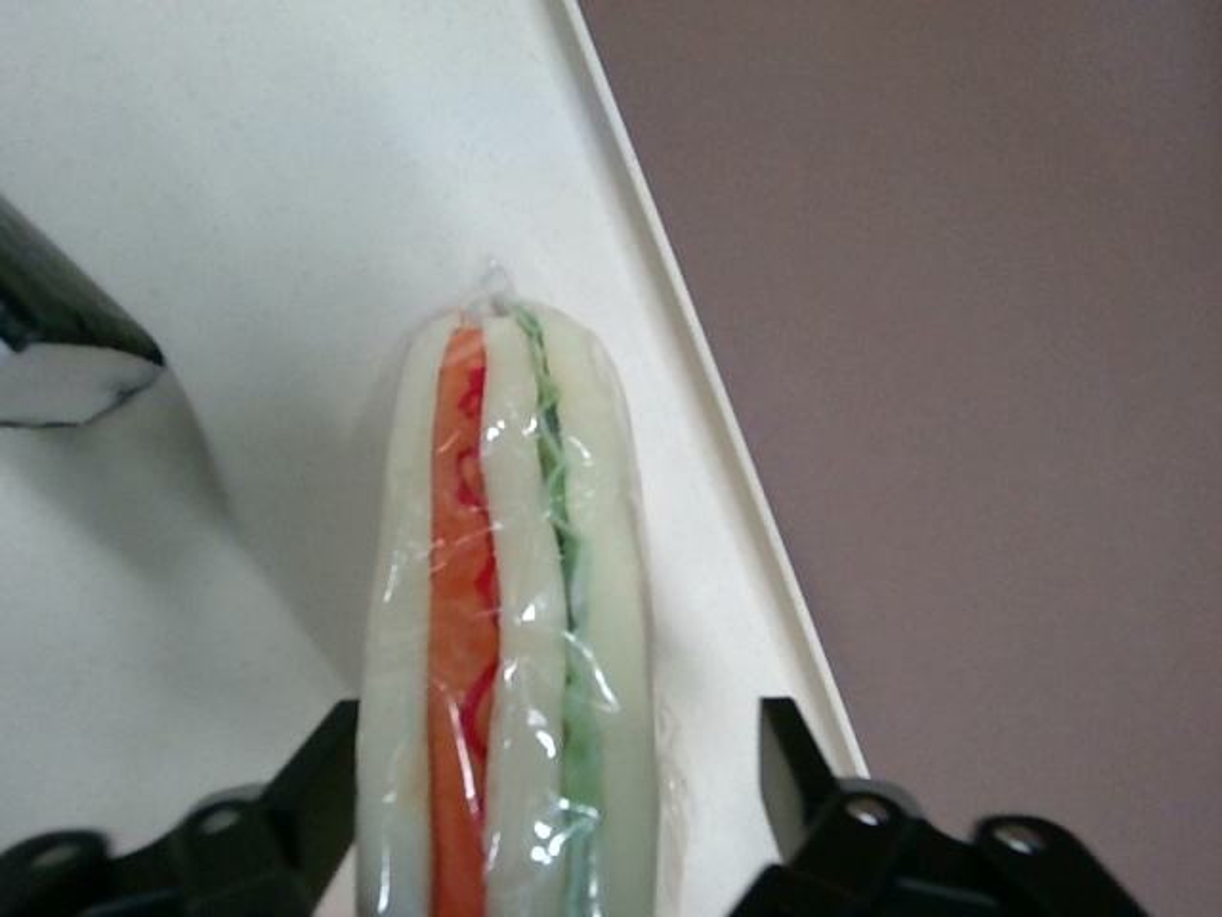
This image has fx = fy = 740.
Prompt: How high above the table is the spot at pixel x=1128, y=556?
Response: Approximately 0.0 centimeters

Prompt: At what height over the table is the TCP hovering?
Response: Approximately 5.0 centimeters

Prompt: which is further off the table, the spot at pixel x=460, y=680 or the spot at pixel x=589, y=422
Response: The spot at pixel x=460, y=680

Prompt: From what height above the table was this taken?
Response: Approximately 20.0 centimeters

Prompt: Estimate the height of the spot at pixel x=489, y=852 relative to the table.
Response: Approximately 9.2 centimeters

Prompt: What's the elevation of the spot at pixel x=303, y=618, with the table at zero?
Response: Approximately 0.0 centimeters

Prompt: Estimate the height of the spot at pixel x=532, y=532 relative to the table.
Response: Approximately 6.7 centimeters

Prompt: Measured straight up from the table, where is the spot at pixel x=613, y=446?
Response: Approximately 5.4 centimeters

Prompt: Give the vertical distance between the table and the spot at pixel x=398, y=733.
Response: Approximately 7.9 centimeters

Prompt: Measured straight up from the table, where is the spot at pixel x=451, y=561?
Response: Approximately 6.4 centimeters

